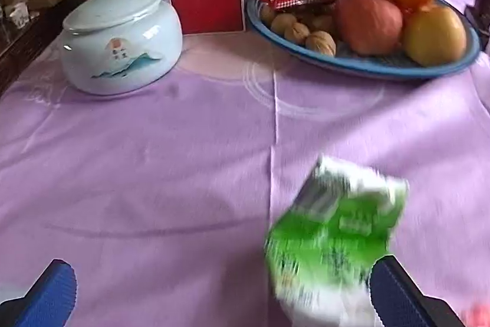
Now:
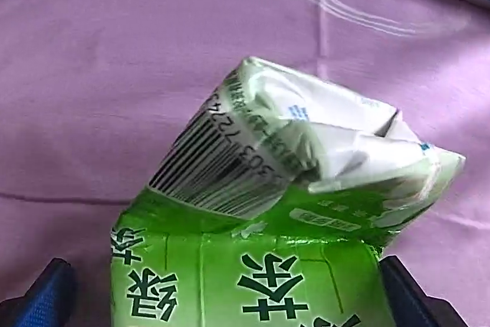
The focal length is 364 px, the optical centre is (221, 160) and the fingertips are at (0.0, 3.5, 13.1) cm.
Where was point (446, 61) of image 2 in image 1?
[354, 131]
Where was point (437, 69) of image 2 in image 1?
[345, 139]
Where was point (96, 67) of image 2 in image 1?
[146, 162]
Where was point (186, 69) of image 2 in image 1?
[199, 159]
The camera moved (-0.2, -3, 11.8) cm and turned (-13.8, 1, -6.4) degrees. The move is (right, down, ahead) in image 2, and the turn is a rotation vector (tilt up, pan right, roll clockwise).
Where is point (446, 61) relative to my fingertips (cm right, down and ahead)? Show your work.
Same point in image 1: (354, 131)
Lens distortion: too large to triangulate
Estimated depth ≈ 15.0 cm
Right of the camera ≈ 11.1 cm
Down from the camera ≈ -4.9 cm
Offset = (right, down, depth) - fingertips = (11.1, -4.9, 15.0) - (0.0, 3.5, 13.1) = (11.1, -8.4, 1.9) cm
Would the fingertips close on that exact spot? no
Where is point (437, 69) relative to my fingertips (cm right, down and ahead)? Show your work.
Same point in image 1: (345, 139)
Lens distortion: too large to triangulate
Estimated depth ≈ 14.7 cm
Right of the camera ≈ 10.2 cm
Down from the camera ≈ -4.3 cm
Offset = (right, down, depth) - fingertips = (10.2, -4.3, 14.7) - (0.0, 3.5, 13.1) = (10.2, -7.8, 1.6) cm
Would the fingertips close on that exact spot? no
